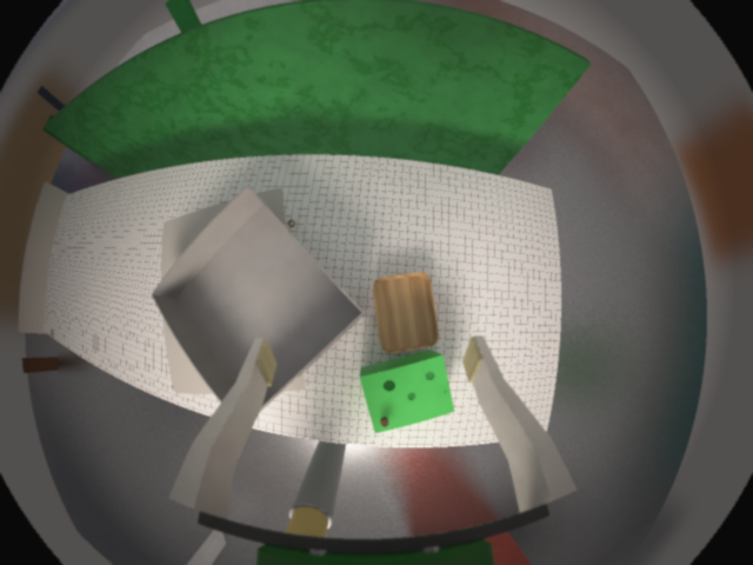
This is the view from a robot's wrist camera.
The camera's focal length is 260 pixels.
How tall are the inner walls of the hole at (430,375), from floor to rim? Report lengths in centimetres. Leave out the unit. 0.5
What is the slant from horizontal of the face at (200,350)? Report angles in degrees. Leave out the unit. 90
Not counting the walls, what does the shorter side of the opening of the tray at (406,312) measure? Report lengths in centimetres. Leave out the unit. 9.1
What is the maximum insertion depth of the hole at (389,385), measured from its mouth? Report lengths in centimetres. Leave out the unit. 1.5
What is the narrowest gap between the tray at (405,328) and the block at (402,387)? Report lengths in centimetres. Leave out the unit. 0.8
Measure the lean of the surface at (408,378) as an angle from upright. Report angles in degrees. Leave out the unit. 90
